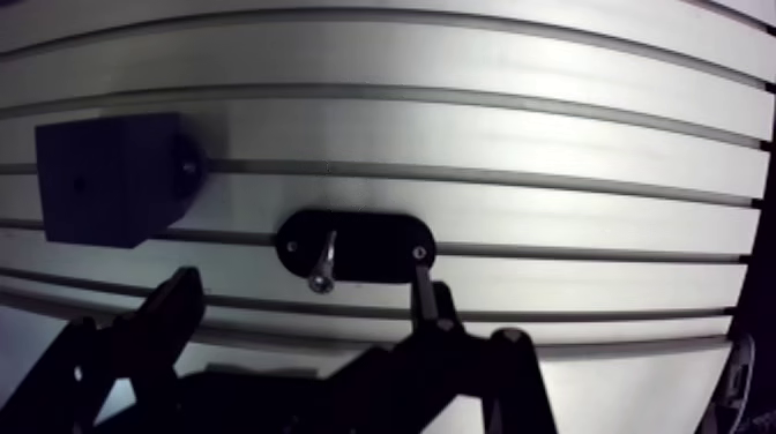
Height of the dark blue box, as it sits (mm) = 71
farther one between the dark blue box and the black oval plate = black oval plate
